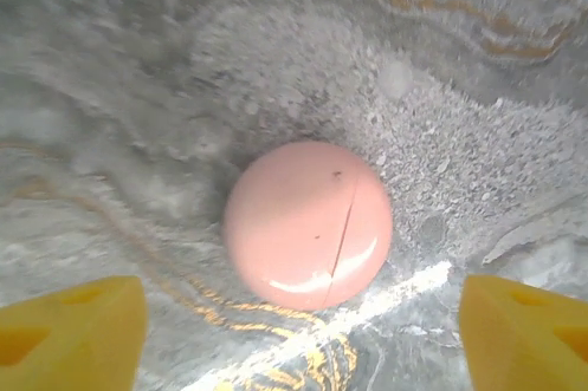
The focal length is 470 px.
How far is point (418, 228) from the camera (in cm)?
15.8
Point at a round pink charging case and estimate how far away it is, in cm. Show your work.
Pixel: (309, 223)
Edges: (233, 263), (383, 188)
Apparent span = √((383 - 233)² + (263 - 188)²) = 168 px
True span ≈ 4.8 cm
Distance = focal length · true span / apparent span = 470 · 4.8 / 168 = 13.4 cm
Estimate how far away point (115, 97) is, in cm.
13.3
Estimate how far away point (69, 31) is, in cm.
12.8
